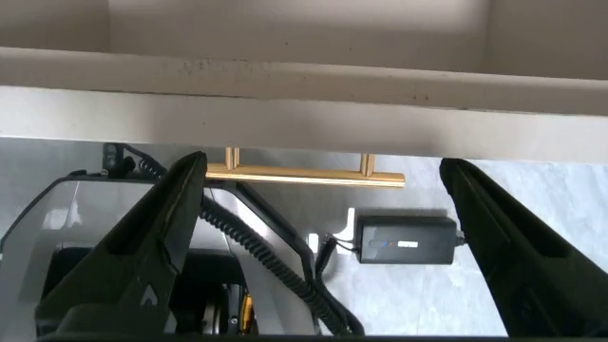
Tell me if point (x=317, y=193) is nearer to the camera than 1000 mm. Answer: Yep
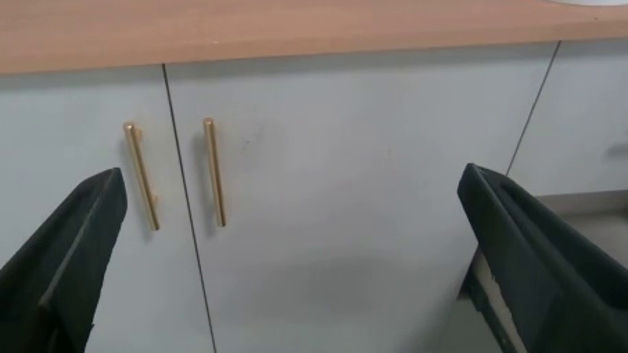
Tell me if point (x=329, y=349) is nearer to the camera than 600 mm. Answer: Nope
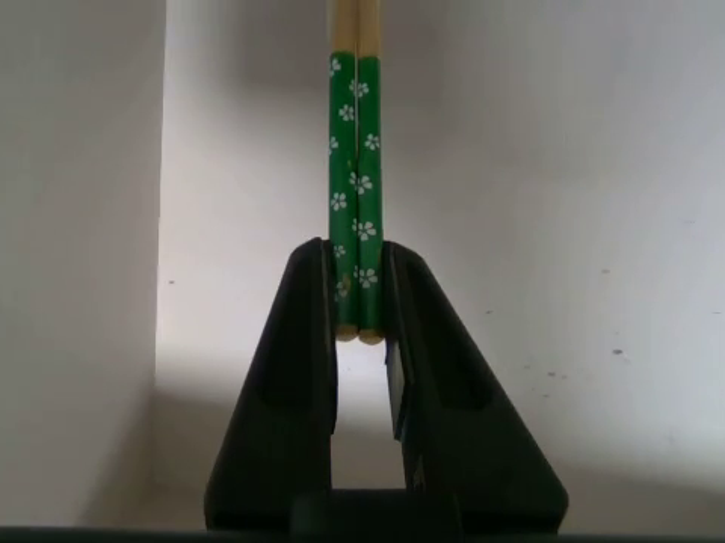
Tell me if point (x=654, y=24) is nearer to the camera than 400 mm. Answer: Yep
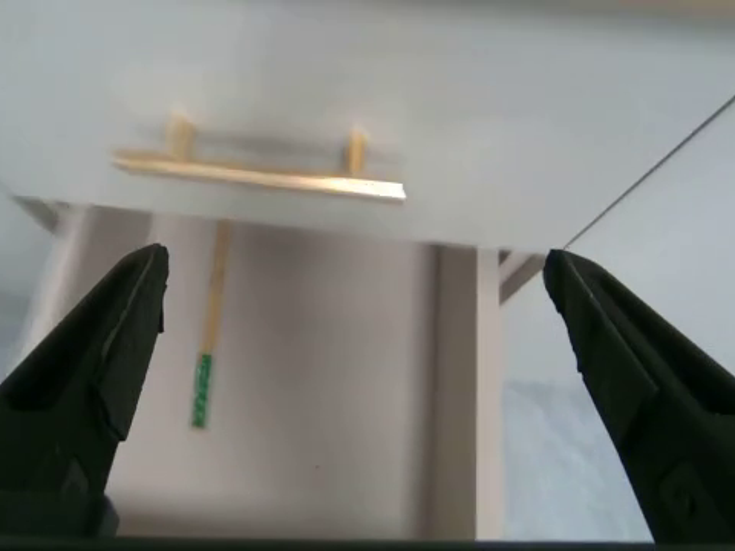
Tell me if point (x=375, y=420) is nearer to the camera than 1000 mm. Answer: Yep
